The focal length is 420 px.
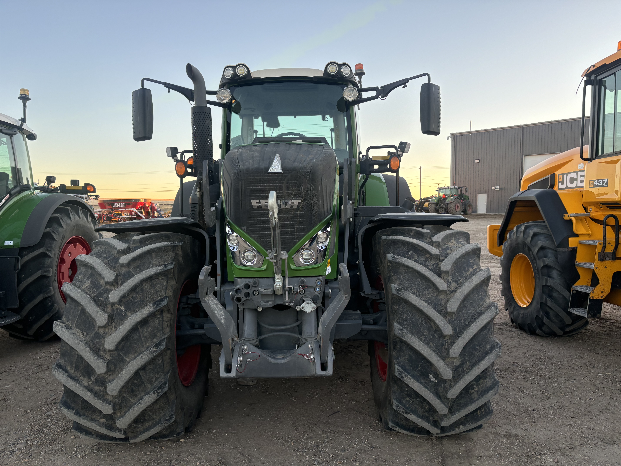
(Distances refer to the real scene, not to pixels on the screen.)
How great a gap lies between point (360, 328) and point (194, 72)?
1.89m

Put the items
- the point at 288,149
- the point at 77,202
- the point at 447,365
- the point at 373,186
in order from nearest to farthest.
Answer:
the point at 447,365
the point at 288,149
the point at 373,186
the point at 77,202

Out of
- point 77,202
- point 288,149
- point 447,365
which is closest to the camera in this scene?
point 447,365

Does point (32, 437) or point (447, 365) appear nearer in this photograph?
point (447, 365)

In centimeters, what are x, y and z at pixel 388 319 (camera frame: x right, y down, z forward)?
(47, 52, 250)

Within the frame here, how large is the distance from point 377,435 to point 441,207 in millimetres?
30407

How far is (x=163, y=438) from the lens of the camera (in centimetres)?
245

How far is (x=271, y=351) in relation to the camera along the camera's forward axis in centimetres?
250

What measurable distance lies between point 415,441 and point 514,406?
98 cm

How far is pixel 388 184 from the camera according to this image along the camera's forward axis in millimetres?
4980

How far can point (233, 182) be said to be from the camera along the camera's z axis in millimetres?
2541

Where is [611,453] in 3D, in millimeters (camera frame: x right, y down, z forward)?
(1774, 1300, 2473)

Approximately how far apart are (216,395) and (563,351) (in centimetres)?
343

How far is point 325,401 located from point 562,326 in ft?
9.44

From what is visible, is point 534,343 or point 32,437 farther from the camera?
point 534,343

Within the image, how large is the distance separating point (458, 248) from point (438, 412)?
92 centimetres

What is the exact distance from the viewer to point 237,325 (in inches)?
101

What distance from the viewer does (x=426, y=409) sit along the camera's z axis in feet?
7.57

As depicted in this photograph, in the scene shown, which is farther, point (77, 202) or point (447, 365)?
point (77, 202)

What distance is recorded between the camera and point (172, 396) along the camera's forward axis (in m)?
2.36

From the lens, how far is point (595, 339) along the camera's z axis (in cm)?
458

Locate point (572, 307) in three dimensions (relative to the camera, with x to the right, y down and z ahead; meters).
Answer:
(2.60, 0.74, 4.16)

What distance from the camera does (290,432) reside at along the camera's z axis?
8.76 ft
